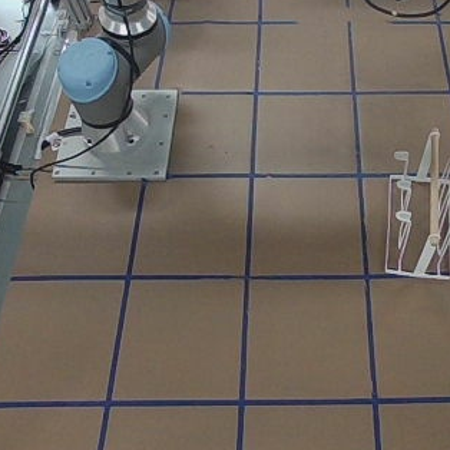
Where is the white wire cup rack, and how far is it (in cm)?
(417, 228), 111.2 cm
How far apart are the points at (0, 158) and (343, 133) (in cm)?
149.8
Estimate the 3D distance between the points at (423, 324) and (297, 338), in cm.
24.2
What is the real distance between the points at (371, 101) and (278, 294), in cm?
53.5
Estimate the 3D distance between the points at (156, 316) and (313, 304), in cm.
30.4
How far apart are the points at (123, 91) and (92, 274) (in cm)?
37.8
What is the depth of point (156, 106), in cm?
126.5
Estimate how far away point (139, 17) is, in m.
1.049
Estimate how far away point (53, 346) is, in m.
0.999
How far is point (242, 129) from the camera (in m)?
1.247
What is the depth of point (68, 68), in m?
1.025
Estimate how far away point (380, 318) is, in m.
1.020
